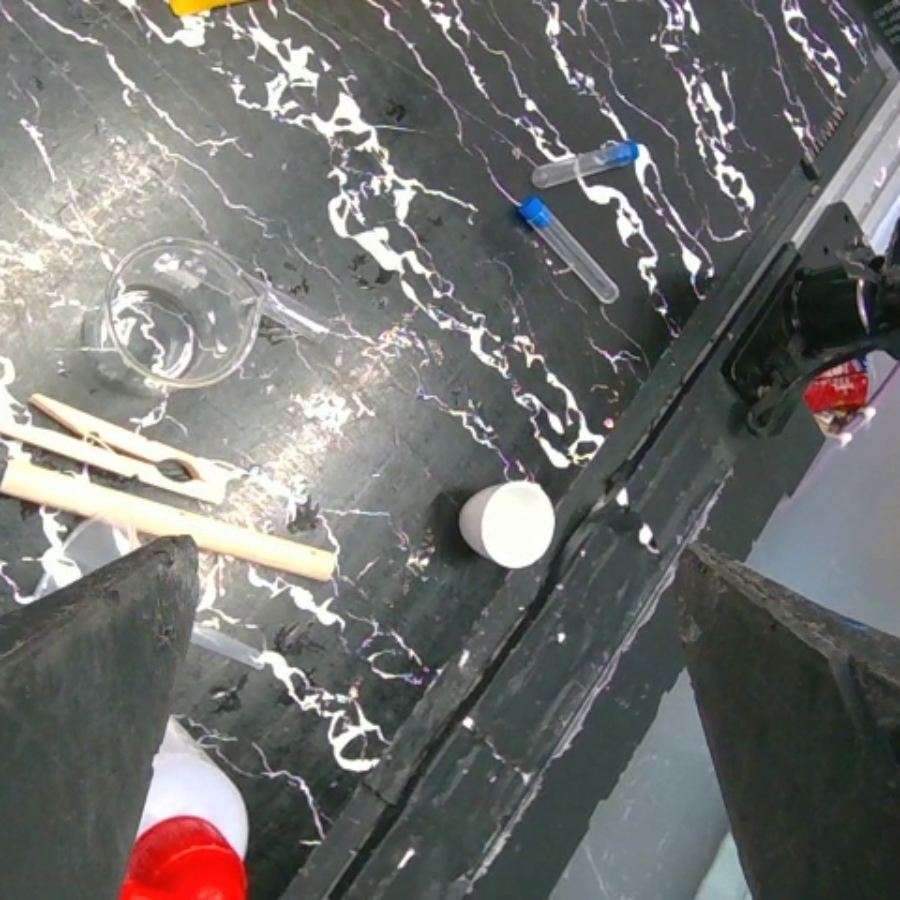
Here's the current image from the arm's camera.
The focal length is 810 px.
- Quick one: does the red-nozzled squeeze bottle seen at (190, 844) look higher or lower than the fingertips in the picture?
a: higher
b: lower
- b
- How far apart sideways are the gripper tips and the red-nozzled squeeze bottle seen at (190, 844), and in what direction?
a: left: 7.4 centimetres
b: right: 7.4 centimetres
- a
